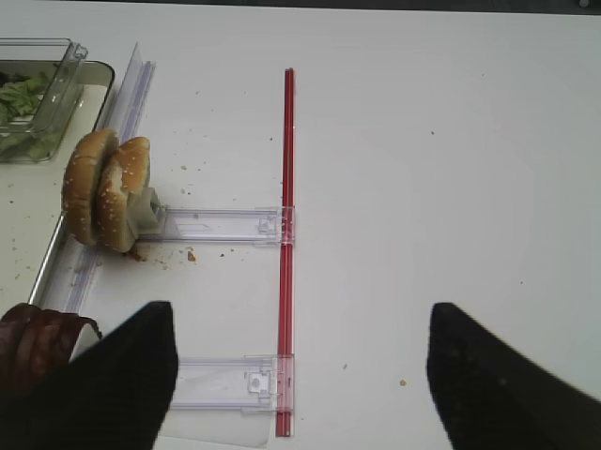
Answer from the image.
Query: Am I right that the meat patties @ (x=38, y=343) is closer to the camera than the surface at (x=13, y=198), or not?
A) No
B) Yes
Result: B)
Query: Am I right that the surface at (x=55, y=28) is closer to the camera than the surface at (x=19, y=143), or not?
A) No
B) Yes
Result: A)
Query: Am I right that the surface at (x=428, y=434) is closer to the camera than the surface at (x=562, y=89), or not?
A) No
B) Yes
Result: B)
